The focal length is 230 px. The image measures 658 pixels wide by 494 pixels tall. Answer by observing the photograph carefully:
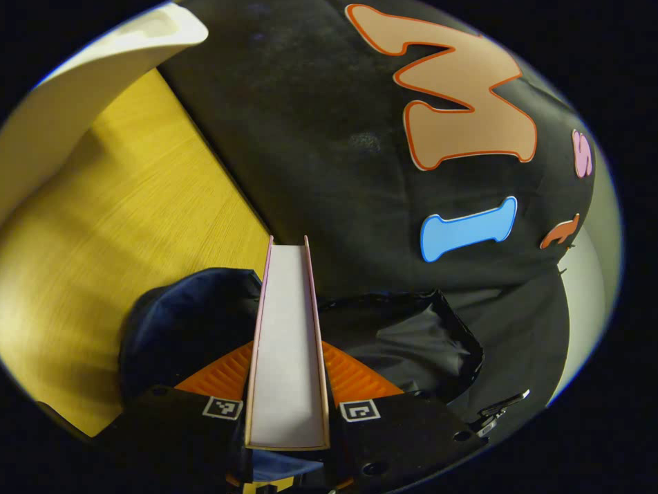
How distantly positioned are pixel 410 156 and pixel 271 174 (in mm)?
228

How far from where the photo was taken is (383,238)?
0.481 m

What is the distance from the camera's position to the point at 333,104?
23.6cm

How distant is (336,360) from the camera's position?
113mm

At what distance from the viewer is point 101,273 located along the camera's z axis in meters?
0.119

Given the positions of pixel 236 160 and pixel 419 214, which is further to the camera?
pixel 419 214

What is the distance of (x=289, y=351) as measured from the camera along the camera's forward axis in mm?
104

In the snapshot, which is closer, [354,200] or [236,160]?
[236,160]

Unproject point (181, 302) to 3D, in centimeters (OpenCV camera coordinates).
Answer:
(-13.4, 5.9, 16.4)

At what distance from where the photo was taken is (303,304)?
0.134 metres

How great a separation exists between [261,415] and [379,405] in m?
0.052

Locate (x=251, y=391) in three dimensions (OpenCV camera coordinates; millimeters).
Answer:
(-32, 76, 76)

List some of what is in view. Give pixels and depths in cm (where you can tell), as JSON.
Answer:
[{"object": "yellow wooden table", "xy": [113, 226], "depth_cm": 14.0}, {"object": "pink-covered book", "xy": [287, 323], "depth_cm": 12.0}, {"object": "blue schoolbag", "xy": [182, 330], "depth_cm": 16.0}, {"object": "white bookshelf", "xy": [79, 95]}]

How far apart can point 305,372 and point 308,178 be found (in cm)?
31.9

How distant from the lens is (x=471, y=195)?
0.367m

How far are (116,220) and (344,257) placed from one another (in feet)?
1.535

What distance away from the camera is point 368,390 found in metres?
0.082

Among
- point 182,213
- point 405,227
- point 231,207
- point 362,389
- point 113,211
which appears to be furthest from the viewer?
point 405,227
